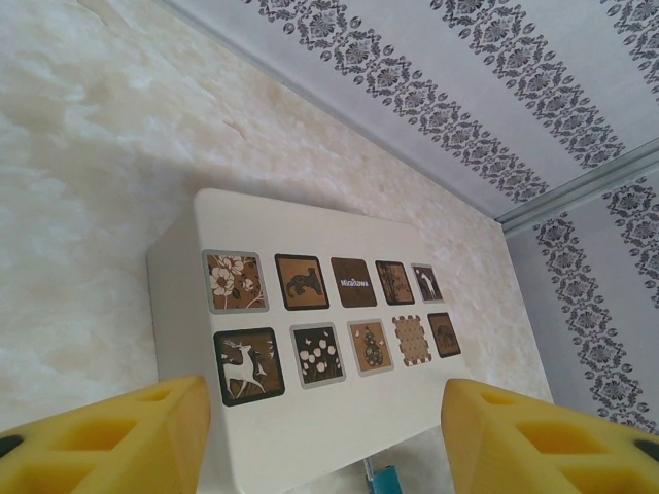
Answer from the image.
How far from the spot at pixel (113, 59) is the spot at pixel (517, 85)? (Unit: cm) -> roughly 52.9 cm
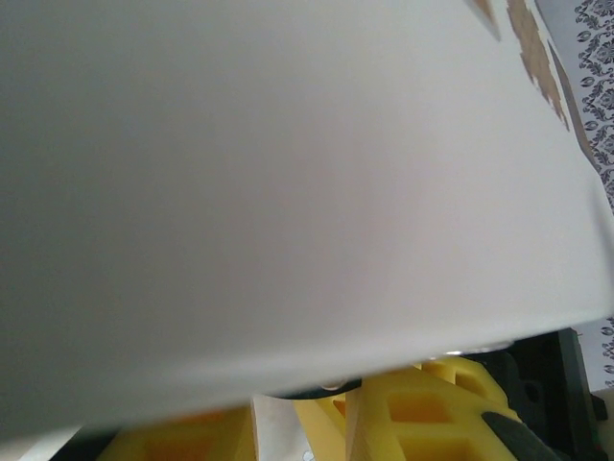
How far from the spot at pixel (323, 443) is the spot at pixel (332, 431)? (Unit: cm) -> roughly 1.0 cm
